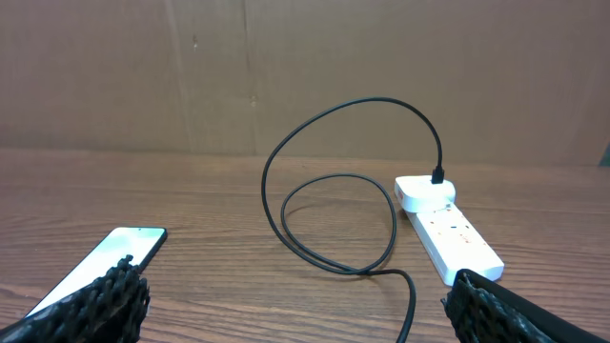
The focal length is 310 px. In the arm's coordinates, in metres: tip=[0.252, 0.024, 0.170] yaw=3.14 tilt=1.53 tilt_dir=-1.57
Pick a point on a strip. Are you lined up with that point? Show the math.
Strip: at (448, 229)
Going straight down, the gripper lands: below the picture
Gap right in the picture ~ 0.172 m
Gap up in the picture ~ 0.228 m
Picture right, in the arm's axes = (cos(yaw), sin(yaw)) = (cos(3.14), sin(3.14)) = (-1.000, 0.002)
Picture up, in the arm's axes = (-sin(yaw), cos(yaw)) = (-0.002, -1.000)
Move = gap right * picture right + gap up * picture up = 0.172 * (-1.000, 0.002) + 0.228 * (-0.002, -1.000) = (-0.172, -0.228) m
New position = tip + move = (0.252, 0.024) + (-0.172, -0.228) = (0.080, -0.204) m
Distance to move = sqrt((-0.172)**2 + (-0.228)**2) = 0.286 m
Lined up (within 0.02 m)? 0.286 >= 0.02, so no
